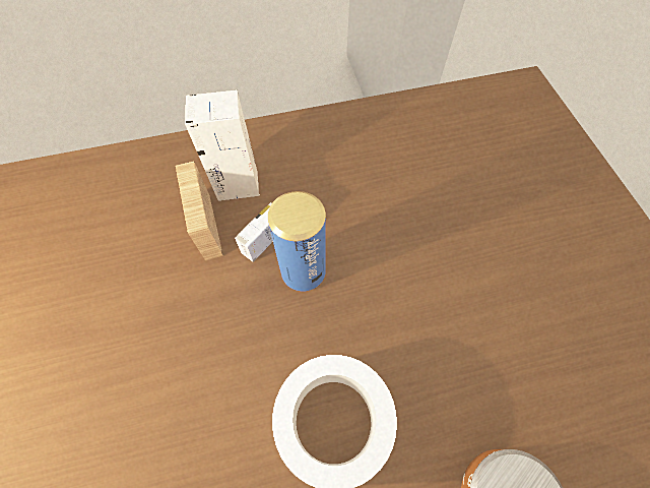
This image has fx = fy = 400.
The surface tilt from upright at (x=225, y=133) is 0°.
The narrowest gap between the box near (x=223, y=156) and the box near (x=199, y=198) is 1.0 cm.
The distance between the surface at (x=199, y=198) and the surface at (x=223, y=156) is 5.6 cm.
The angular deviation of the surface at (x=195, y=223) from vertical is 90°.
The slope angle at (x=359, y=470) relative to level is 0°.
